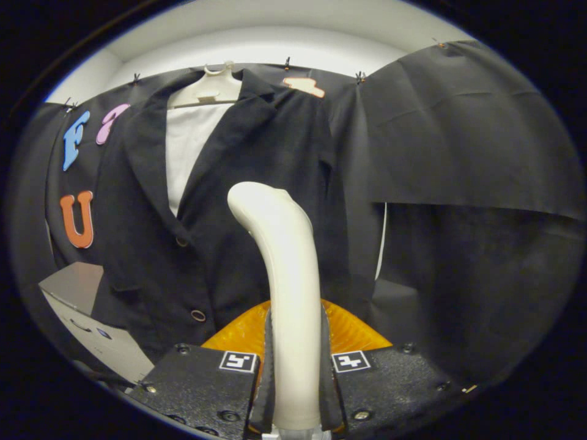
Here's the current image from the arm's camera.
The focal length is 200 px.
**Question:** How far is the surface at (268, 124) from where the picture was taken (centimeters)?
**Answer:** approximately 24.9 centimeters

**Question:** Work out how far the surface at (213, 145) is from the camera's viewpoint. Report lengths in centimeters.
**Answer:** approximately 22.2 centimeters

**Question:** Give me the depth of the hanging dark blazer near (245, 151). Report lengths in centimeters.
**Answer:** approximately 24.0 centimeters

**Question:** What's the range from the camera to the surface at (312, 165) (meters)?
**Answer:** approximately 0.264 meters

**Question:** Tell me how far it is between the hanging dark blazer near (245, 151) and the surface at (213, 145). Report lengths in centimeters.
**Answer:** approximately 4.5 centimeters

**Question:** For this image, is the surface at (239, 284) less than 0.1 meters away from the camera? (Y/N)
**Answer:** N

